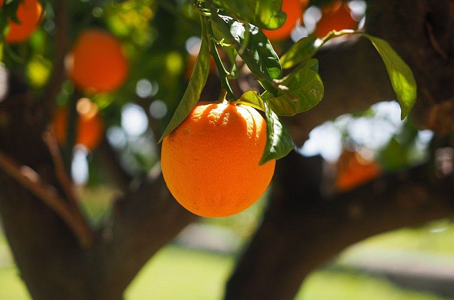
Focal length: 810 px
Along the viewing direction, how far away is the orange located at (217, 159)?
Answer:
~51.0 cm
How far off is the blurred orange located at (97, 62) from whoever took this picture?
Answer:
~102.4 cm
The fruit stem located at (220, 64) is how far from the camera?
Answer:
~51.9 cm
